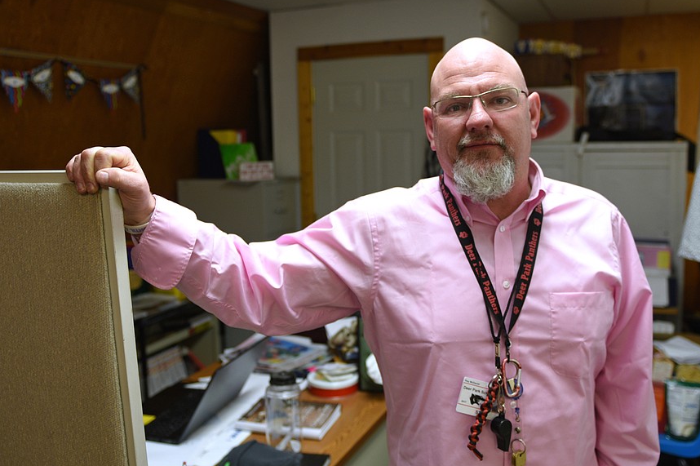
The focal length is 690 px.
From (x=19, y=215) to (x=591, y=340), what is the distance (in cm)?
106

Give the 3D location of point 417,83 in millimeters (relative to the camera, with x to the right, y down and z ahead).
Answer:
(430, -955, 4389)

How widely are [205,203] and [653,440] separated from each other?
3476 millimetres

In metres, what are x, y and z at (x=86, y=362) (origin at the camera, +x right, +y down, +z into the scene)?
(-0.41, 0.20, 1.07)

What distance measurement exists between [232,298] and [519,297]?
553 millimetres

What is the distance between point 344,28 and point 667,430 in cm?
305

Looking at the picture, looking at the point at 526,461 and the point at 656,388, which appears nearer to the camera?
the point at 526,461

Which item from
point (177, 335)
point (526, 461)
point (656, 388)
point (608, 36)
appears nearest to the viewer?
point (526, 461)

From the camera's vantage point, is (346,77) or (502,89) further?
(346,77)

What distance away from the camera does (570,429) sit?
1357 mm

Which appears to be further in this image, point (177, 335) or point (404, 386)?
point (177, 335)

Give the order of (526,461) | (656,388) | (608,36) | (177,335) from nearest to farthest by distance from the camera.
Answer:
(526,461)
(656,388)
(177,335)
(608,36)

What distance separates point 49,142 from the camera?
3.43 meters

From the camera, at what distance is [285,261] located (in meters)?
1.36

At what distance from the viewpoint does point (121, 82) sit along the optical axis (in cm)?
380

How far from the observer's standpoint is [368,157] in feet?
15.1

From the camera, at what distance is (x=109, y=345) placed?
1053mm

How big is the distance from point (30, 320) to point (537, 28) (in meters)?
5.03

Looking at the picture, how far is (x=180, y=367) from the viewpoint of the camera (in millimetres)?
4142

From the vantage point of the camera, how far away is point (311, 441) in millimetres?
1989

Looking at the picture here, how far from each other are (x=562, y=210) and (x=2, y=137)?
8.91 ft

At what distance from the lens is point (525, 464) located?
1.34 meters

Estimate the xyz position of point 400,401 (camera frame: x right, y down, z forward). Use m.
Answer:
(0.10, 0.35, 1.41)
